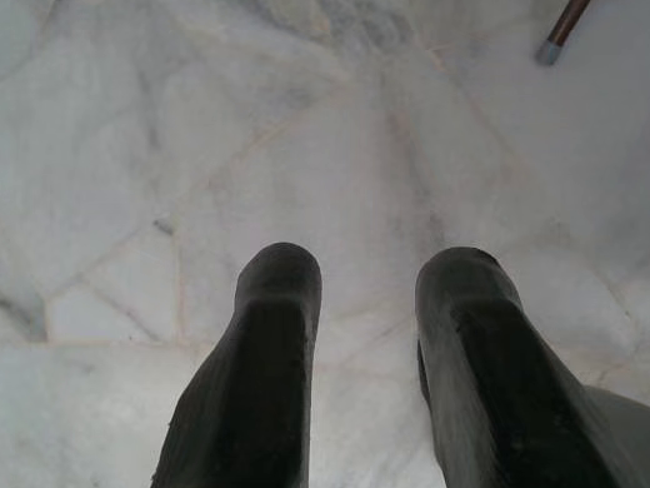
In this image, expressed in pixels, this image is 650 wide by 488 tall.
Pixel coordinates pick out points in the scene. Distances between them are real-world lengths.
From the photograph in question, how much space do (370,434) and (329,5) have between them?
0.542 metres

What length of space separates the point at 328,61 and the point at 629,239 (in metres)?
0.426

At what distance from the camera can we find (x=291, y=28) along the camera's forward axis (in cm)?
65.8

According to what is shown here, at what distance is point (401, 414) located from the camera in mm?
604

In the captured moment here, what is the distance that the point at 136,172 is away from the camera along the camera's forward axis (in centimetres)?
67.1

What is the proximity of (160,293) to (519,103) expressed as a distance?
50.8cm

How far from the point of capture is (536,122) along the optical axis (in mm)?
610

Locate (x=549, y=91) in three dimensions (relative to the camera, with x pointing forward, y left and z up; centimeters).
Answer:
(61.0, -27.3, 18.4)

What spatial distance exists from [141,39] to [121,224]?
0.252 m

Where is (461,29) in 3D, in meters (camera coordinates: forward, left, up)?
(0.630, -0.171, 0.267)

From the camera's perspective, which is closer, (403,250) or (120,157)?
(403,250)

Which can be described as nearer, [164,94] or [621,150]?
[621,150]

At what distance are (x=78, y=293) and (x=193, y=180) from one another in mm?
213

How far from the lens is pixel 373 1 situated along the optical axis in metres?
0.648

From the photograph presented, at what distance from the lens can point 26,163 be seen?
2.280ft

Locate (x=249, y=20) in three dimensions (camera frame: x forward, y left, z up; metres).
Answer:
(0.667, 0.099, 0.292)

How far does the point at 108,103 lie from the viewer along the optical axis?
686 millimetres

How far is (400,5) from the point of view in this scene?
642 mm

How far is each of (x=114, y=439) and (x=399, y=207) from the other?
1.537 ft

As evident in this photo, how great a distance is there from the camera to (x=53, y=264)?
0.677 metres
